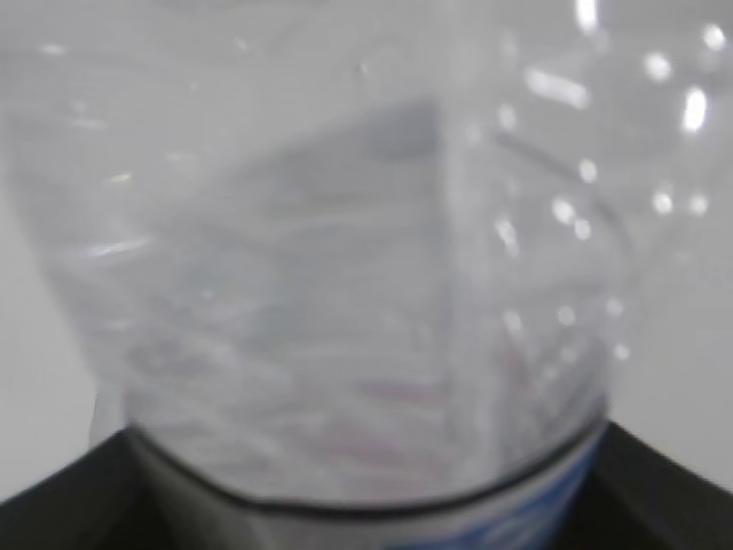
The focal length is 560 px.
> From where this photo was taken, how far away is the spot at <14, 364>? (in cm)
38.1 centimetres.
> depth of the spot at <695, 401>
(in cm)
24.5 centimetres.
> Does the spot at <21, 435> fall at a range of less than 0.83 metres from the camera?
Yes.
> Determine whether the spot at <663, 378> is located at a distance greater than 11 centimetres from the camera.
Yes.
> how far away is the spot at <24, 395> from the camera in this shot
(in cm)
37.9 centimetres.
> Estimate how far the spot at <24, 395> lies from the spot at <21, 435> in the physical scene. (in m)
0.026 metres.
